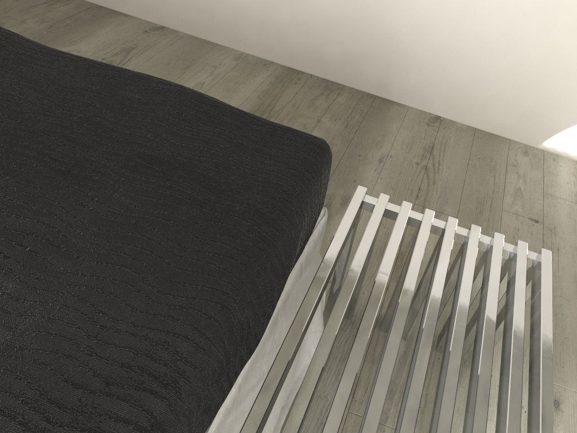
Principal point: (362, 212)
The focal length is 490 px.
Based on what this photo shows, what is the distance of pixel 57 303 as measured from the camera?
2.48 feet

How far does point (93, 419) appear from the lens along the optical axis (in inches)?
25.4

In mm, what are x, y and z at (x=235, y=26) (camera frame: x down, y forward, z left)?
(-1111, 2933, 752)

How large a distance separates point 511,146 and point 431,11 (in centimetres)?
88

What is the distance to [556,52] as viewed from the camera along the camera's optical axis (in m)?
2.52

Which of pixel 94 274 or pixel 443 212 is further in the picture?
pixel 443 212

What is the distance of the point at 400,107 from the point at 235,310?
2276 millimetres

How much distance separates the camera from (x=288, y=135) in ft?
3.85

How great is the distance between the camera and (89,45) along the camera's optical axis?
2739 mm

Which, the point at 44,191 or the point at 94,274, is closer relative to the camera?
the point at 94,274

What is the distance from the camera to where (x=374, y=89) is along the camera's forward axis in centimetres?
294

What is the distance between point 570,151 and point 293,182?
2.25 meters

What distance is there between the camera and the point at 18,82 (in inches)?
43.9

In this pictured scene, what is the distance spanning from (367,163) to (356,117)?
1.34ft

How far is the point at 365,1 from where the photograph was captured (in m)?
2.63

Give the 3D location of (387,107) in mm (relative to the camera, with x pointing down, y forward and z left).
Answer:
(-618, 2886, -151)

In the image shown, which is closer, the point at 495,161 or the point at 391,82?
the point at 495,161

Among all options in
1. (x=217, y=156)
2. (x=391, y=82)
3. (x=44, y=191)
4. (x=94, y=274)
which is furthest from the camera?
(x=391, y=82)

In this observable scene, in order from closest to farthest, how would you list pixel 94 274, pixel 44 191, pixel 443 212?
pixel 94 274
pixel 44 191
pixel 443 212

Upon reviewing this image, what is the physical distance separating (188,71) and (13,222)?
2.11 m

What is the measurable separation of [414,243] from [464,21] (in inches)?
64.6

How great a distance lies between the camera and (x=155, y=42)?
9.54 ft

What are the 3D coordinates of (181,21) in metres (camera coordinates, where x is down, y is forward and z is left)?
(-1.17, 3.01, 1.11)
